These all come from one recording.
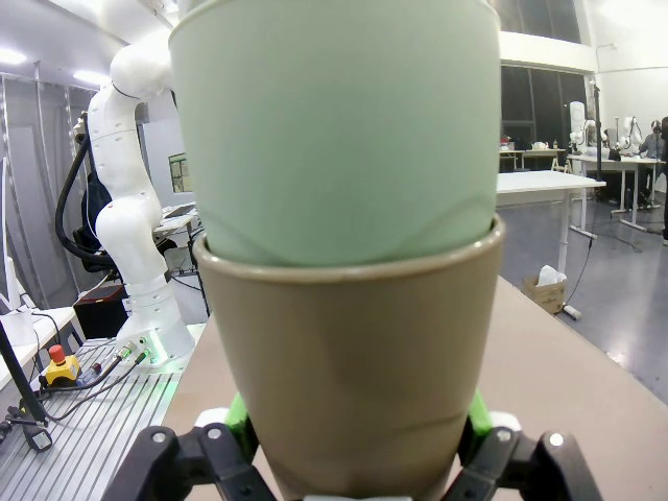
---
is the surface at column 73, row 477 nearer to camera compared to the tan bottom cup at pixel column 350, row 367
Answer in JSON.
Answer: {"result": false}
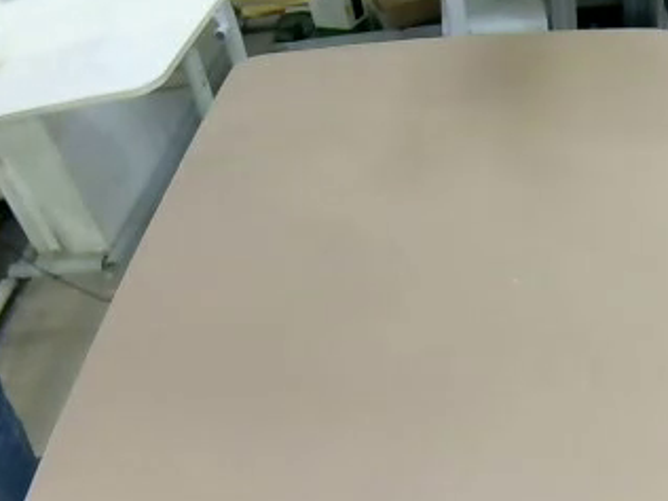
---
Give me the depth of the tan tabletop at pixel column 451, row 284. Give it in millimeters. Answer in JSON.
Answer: {"result_mm": 657}
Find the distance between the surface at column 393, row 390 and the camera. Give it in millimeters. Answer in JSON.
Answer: {"result_mm": 585}
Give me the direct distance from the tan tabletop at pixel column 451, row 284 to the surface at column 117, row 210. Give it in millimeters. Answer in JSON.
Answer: {"result_mm": 2009}
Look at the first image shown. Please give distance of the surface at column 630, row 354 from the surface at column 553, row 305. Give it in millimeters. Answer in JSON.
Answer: {"result_mm": 633}
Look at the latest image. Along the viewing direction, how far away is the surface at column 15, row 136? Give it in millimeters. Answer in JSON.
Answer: {"result_mm": 2178}
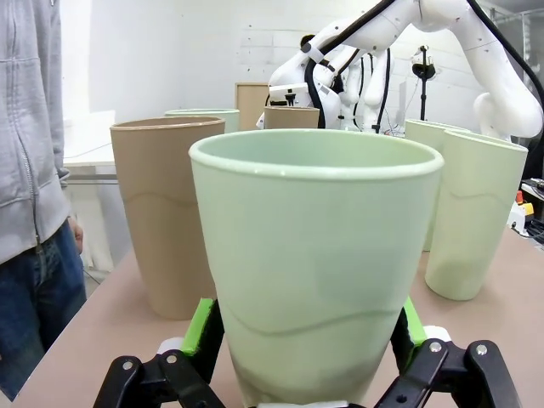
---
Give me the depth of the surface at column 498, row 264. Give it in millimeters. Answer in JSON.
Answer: {"result_mm": 325}
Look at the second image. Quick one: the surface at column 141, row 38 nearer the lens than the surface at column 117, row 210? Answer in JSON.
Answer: {"result": true}
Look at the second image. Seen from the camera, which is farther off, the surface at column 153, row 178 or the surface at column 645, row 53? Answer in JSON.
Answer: {"result": "surface at column 153, row 178"}
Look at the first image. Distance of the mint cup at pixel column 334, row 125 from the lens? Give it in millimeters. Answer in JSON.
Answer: {"result_mm": 55}
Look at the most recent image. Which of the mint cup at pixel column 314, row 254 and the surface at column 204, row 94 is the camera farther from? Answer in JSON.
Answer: {"result": "surface at column 204, row 94"}
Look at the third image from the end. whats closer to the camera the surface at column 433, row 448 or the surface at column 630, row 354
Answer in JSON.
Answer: {"result": "surface at column 433, row 448"}
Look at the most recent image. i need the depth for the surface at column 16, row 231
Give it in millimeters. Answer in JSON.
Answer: {"result_mm": 324}
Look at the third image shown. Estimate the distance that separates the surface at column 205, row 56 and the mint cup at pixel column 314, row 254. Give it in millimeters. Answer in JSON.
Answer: {"result_mm": 3622}
